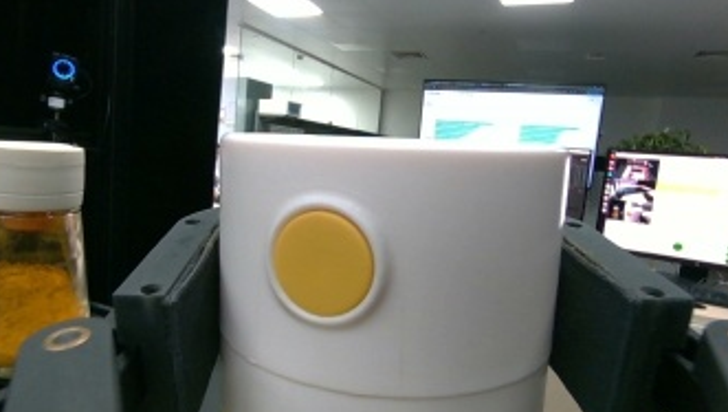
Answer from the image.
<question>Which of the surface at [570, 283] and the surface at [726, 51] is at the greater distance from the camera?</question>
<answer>surface at [726, 51]</answer>
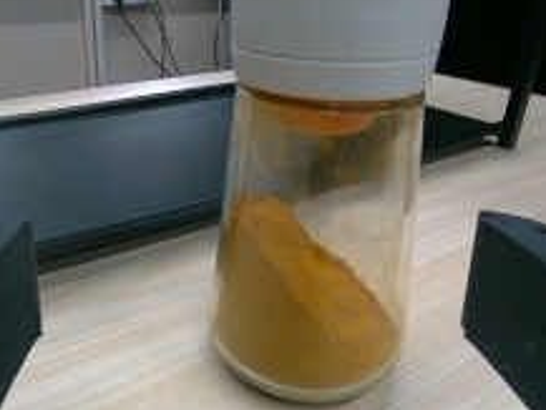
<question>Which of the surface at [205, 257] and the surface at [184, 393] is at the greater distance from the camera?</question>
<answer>surface at [205, 257]</answer>
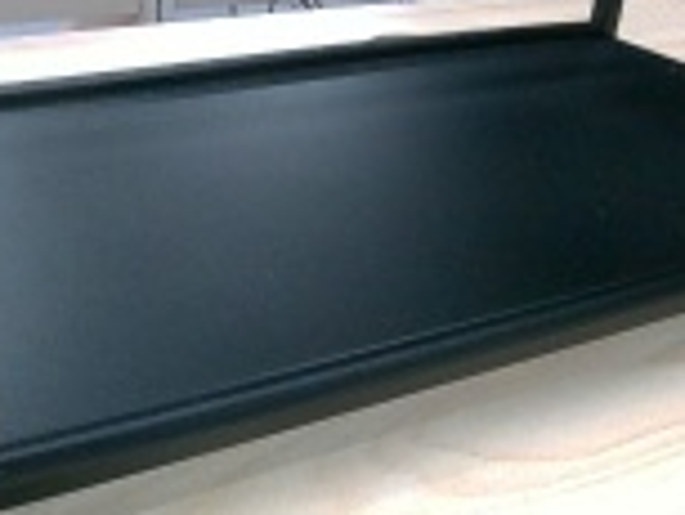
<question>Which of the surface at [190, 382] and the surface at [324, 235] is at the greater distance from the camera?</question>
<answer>surface at [324, 235]</answer>
